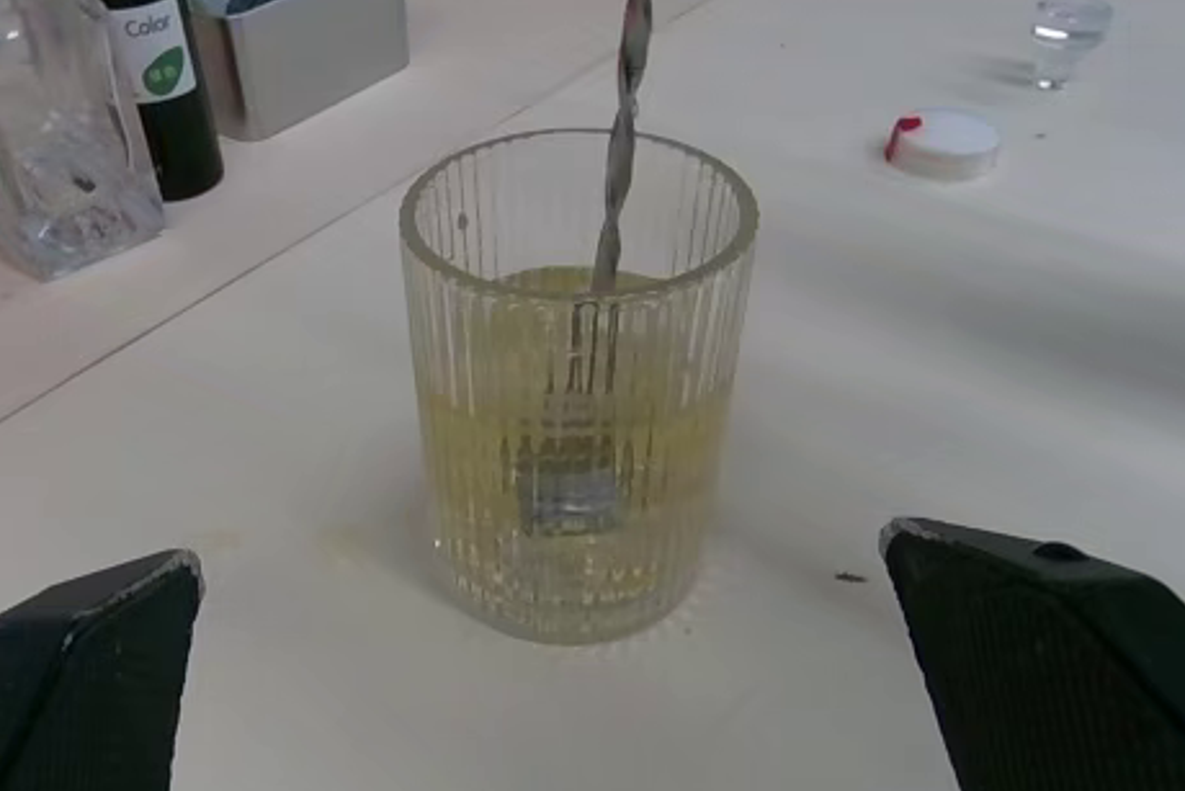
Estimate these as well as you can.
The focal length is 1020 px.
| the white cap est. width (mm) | 39 |
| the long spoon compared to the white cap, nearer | long spoon |
